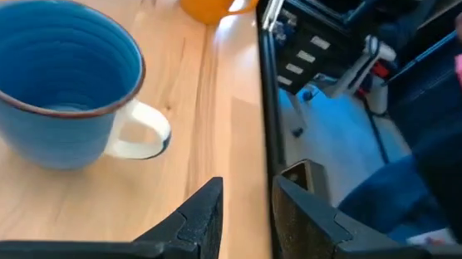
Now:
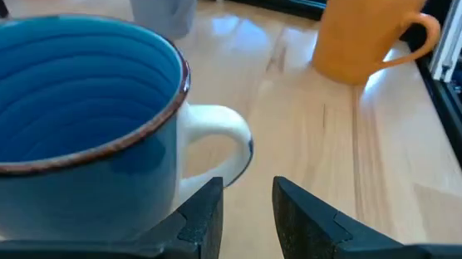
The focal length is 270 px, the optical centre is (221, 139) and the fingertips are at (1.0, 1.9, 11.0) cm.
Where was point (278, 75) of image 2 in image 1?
[151, 7]
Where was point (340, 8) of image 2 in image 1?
out of view
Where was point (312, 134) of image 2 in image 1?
[173, 59]
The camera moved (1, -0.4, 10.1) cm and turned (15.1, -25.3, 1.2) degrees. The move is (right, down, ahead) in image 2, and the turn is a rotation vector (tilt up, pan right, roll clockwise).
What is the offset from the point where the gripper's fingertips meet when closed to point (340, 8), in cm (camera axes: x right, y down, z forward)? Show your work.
In image 1: out of view, so can't triangulate
Depth by eye ~ 26.4 cm
Right of the camera ~ 11.7 cm
Down from the camera ~ -13.0 cm
Offset = (right, down, depth) - fingertips = (11.7, -13.0, 26.4) - (1.0, 1.9, 11.0) = (10.7, -14.9, 15.4) cm
Between the fingers? no
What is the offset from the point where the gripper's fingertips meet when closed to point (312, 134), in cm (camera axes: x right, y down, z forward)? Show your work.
In image 1: (173, 59)
Lens distortion: small, but there's too little parallax to triangulate reliably
Depth by eye ~ 23.7 cm
Right of the camera = (x - centre x) * depth / focal length = (312 - 221) * 23.7 / 270 = 8.0 cm
Down from the camera = (y - centre y) * depth / focal length = (134 - 139) * 23.7 / 270 = -0.4 cm
Offset = (right, down, depth) - fingertips = (8.0, -0.4, 23.7) - (1.0, 1.9, 11.0) = (7.0, -2.3, 12.7) cm
Between the fingers? no
